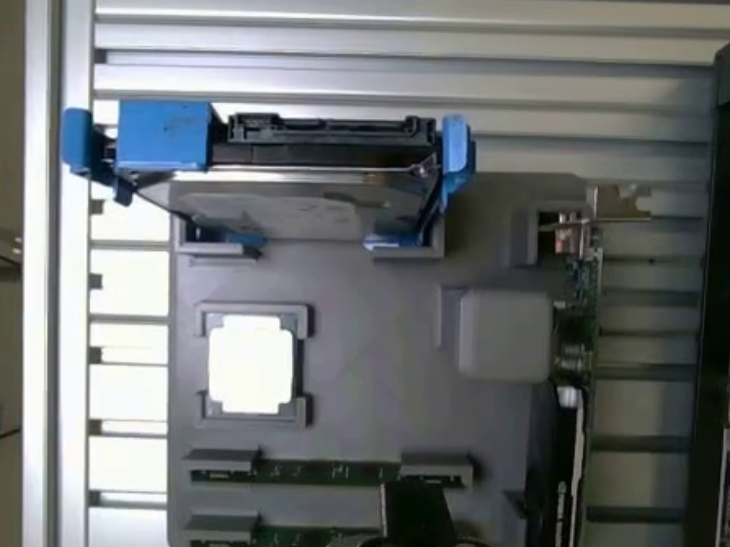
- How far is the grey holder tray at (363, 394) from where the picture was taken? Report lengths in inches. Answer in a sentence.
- The camera sees the grey holder tray at (363, 394) at a depth of 13.1 in.
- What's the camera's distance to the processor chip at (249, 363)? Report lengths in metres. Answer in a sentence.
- The processor chip at (249, 363) is at a depth of 0.322 m.
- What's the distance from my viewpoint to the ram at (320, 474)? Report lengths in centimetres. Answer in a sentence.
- The ram at (320, 474) lies at roughly 33.1 cm from the camera.
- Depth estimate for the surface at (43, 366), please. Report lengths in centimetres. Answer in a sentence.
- The distance from the camera to the surface at (43, 366) is 34.4 cm.
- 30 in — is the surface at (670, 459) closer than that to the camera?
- Yes.
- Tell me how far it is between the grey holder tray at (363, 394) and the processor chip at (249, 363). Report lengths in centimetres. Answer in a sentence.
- distance from the grey holder tray at (363, 394) to the processor chip at (249, 363) is roughly 6.1 cm
